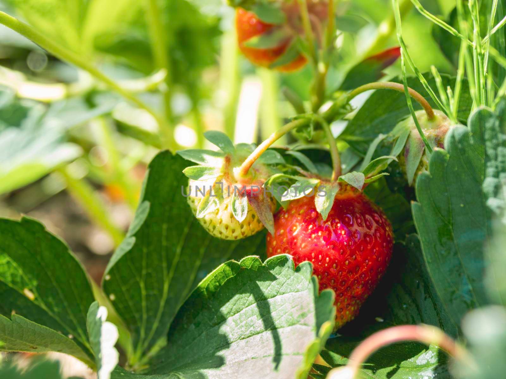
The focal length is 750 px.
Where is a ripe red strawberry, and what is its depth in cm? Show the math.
Position in the image: (337, 246)
Opposite edges: (290, 202), (377, 282)
Size in the image = √((377 - 290)² + (282 - 202)²) = 118 px
Physical size ≈ 2.8 cm
Depth = focal length × physical size / size in the image = 750 × 2.8 / 118 = 17.8 cm
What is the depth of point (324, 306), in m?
0.15
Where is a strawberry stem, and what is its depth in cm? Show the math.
Position in the image: (293, 126)
Opposite edges: (239, 167), (346, 102)
Size in the image = √((346 - 239)² + (167 - 102)²) = 125 px
Physical size ≈ 3.0 cm
Depth = focal length × physical size / size in the image = 750 × 3.0 / 125 = 18.0 cm
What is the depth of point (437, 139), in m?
0.17
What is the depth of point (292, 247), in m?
0.18
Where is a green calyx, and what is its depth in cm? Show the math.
Position in the image: (325, 184)
Opposite edges: (274, 195), (396, 159)
Size in the image = √((396 - 274)² + (195 - 159)²) = 127 px
Physical size ≈ 3.0 cm
Depth = focal length × physical size / size in the image = 750 × 3.0 / 127 = 17.7 cm
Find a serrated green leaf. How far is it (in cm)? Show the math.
Position in the image: (456, 216)
Opposite edges: (454, 321), (459, 127)
Size in the image = √((459 - 454)² + (321 - 127)²) = 194 px
Physical size ≈ 4.1 cm
Depth = focal length × physical size / size in the image = 750 × 4.1 / 194 = 15.9 cm
